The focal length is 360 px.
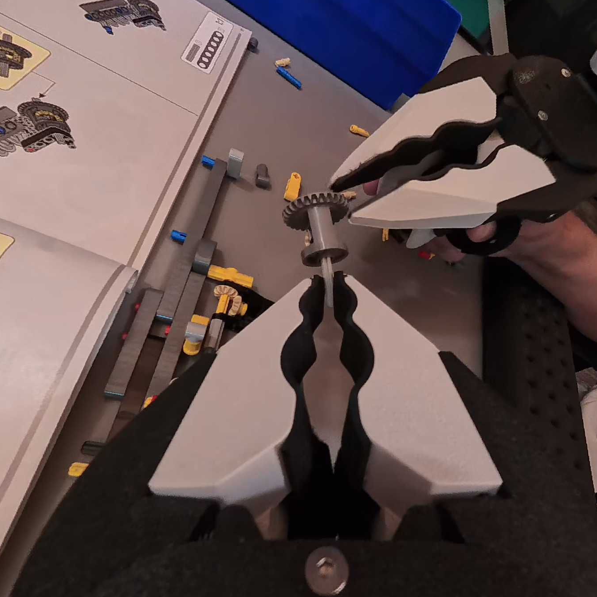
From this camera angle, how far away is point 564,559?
4.8 centimetres

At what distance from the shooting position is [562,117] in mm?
173

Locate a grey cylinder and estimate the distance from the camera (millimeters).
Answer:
(323,237), 144 millimeters

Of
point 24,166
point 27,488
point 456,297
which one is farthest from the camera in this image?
point 456,297

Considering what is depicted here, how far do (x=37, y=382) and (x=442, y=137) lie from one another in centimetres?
19.7

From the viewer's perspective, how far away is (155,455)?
0.232 feet

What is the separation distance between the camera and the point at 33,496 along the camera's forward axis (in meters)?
0.135

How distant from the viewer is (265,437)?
72mm

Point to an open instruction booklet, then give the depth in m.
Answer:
(45, 136), 0.203 m

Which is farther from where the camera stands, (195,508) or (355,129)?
(355,129)

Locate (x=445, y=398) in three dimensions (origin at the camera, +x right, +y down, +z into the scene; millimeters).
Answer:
(35, 24, 78)

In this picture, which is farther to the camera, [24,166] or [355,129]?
[355,129]

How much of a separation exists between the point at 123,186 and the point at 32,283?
77 millimetres

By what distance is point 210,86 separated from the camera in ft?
0.912

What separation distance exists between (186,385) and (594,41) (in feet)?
4.324

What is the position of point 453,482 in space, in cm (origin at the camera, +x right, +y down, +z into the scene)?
(2.9, 3.4, 6.0)

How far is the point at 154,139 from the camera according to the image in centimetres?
23.2

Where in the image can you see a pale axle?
[328,274]

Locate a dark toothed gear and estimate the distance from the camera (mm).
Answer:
(314, 202), 145 mm

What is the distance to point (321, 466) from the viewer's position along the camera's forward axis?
7.02 inches

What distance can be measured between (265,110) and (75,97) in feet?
0.428
